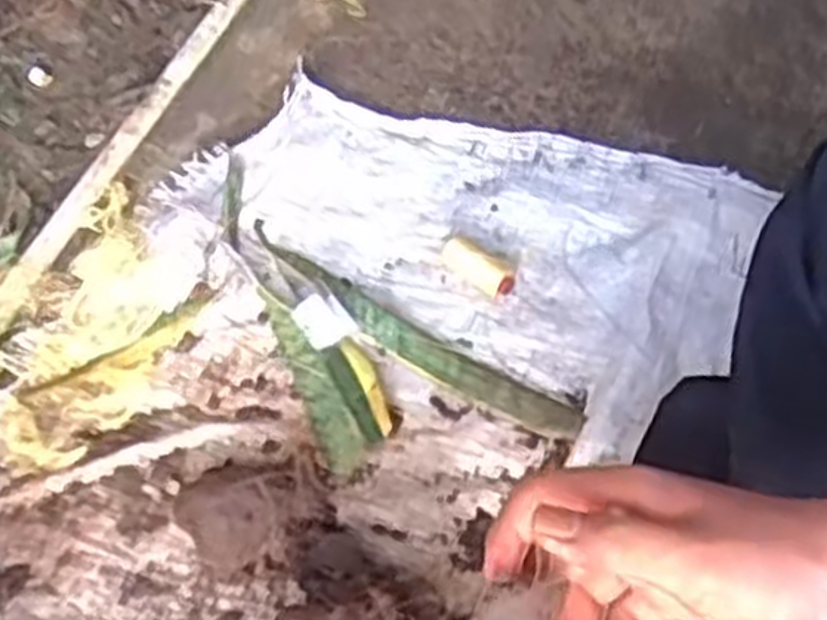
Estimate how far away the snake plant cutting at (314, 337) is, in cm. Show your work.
Opposite edges: (230, 153), (368, 461)
True span ≈ 24.4 cm
Span in pixels = √((368 - 230)² + (461 - 153)²) = 338 px
Focal length ≈ 1090 px
Depth = focal length × true span / span in pixels = 1090 × 24.4 / 338 = 78.7 cm
